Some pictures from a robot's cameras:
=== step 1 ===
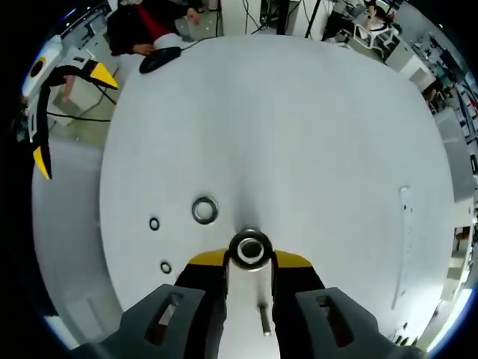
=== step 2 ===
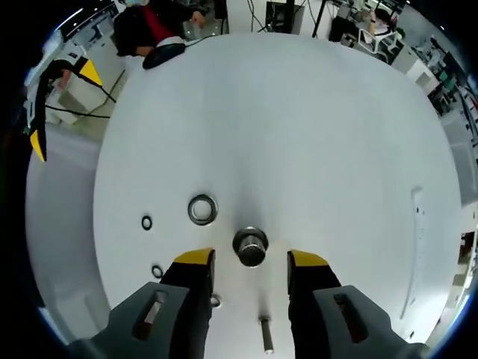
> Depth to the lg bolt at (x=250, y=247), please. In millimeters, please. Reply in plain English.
From where the picture was taken, the lg bolt at (x=250, y=247) is about 99 mm away.
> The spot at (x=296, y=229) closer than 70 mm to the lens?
Nope
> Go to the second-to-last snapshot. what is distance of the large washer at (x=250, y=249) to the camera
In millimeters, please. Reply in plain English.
The depth of the large washer at (x=250, y=249) is 125 mm.
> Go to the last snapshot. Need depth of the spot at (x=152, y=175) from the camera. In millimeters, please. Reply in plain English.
The range from the camera to the spot at (x=152, y=175) is 186 mm.
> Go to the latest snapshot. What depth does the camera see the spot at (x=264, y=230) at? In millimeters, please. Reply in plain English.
The distance between the lens and the spot at (x=264, y=230) is 166 mm.
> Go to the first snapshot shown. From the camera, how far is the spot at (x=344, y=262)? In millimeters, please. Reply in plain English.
Measured from the camera, the spot at (x=344, y=262) is 179 mm away.
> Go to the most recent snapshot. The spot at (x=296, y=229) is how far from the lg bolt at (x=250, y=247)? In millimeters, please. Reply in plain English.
The 3D distance between the lg bolt at (x=250, y=247) and the spot at (x=296, y=229) comes to 86 mm.
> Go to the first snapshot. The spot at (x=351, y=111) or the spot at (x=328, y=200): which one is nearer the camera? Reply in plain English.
Depth-wise, of the spot at (x=351, y=111) and the spot at (x=328, y=200), the nearer is the spot at (x=328, y=200).
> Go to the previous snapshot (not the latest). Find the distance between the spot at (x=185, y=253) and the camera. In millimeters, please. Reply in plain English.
The camera is separated from the spot at (x=185, y=253) by 186 mm.
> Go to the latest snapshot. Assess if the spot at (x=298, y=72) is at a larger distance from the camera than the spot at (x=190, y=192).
Yep
